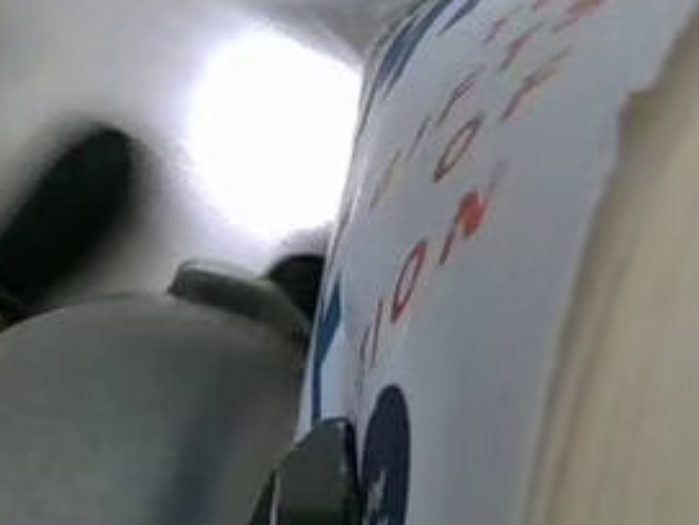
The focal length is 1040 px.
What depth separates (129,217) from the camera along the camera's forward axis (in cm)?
64.5

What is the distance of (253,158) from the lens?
64.2 centimetres

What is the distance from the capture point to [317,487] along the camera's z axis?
0.08m

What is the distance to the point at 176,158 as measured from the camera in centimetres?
64.5
